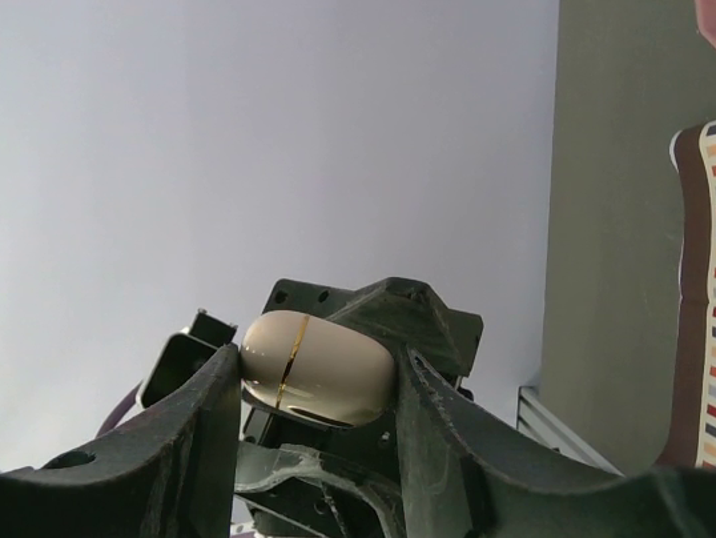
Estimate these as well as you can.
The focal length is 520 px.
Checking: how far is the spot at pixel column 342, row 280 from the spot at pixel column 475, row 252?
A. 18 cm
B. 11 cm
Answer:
A
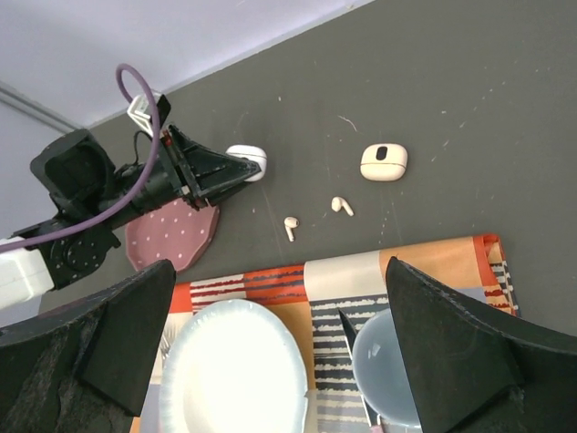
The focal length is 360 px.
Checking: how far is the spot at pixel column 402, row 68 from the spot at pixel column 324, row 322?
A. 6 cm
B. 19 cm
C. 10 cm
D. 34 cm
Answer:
D
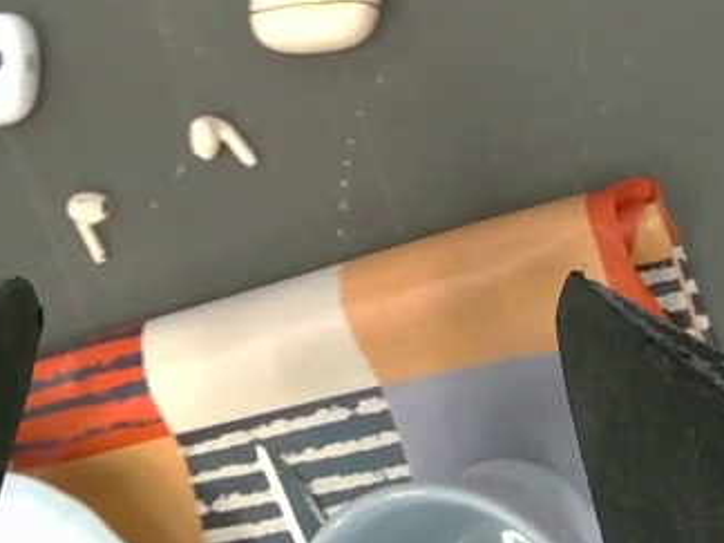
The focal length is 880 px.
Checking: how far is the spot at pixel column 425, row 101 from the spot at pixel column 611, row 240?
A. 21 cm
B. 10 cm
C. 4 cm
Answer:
B
